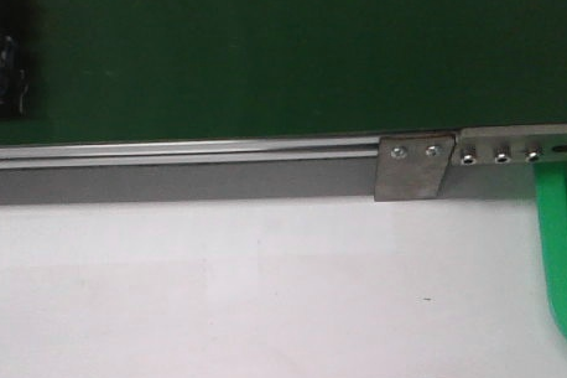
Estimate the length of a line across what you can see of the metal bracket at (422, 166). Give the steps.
True size ≈ 3.3 cm
Endpoints: (378, 166), (447, 166)
Apparent size = 447 − 378 = 69 px
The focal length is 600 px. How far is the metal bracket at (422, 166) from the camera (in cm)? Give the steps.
Depth = focal length × true size ÷ apparent size = 600 × 3.3 ÷ 69 = 28.7 cm
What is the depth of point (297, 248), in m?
0.33
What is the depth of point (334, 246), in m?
0.33
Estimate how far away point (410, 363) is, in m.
0.31
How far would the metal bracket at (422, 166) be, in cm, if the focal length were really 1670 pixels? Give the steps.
Depth = focal length × true size ÷ apparent size = 1670 × 3.3 ÷ 69 = 79.9 cm
